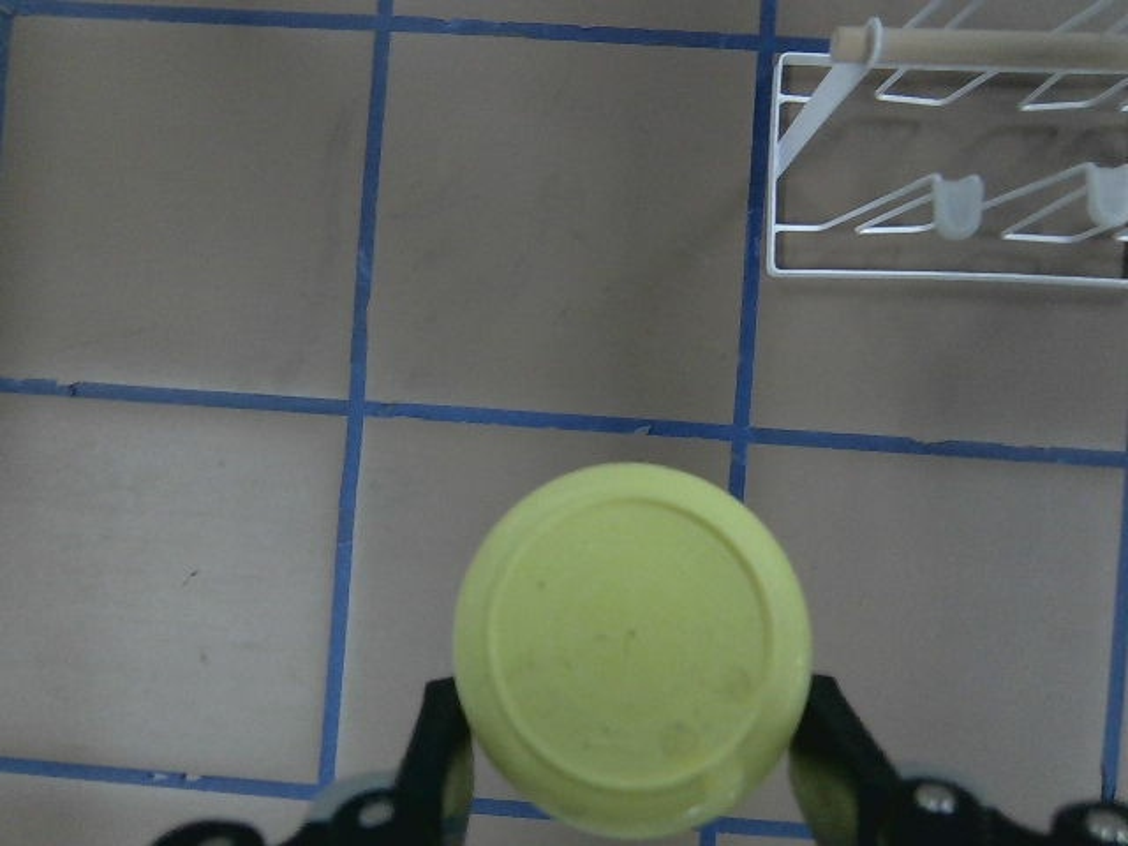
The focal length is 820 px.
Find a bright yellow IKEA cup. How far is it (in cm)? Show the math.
Pixel: (631, 630)
Edge pixels: (503, 519), (762, 778)
Apparent size = √((762 - 503)² + (778 - 519)²) = 366 px
Real size ≈ 5.9 cm
Distance from the camera = focal length × real size / apparent size = 820 × 5.9 / 366 = 13.2 cm
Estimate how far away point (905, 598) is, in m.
0.500
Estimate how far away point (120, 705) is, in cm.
51.4
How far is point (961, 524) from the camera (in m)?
0.498
